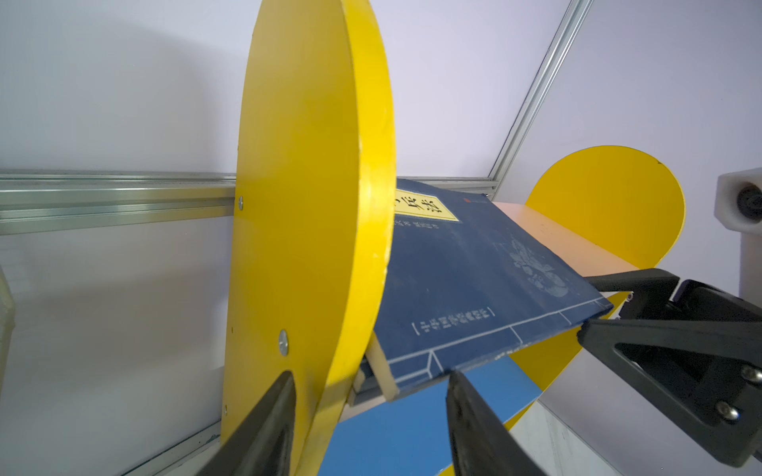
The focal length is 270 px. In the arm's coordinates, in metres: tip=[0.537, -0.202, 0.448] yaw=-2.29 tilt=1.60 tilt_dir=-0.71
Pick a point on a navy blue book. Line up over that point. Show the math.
Navy blue book: at (482, 293)
Where the gripper would land: (372, 389)
Offset right in the picture ≈ 0.052 m
Offset up in the picture ≈ 0.045 m
Picture right, in the arm's axes = (cos(yaw), sin(yaw)) = (cos(-2.29), sin(-2.29)) = (-0.659, -0.752)
Picture up, in the arm's axes = (-sin(yaw), cos(yaw)) = (0.752, -0.659)
Move = offset right × picture right + offset up × picture up = 0.052 × (-0.659, -0.752) + 0.045 × (0.752, -0.659) = (0.000, -0.069) m
New position = tip + move = (0.537, -0.202) + (0.000, -0.069) = (0.537, -0.271) m
Distance to move = √(0.000² + (-0.069)²) = 0.069 m
Lined up before moving (within 0.02 m)? 0.069 ≥ 0.02, so no
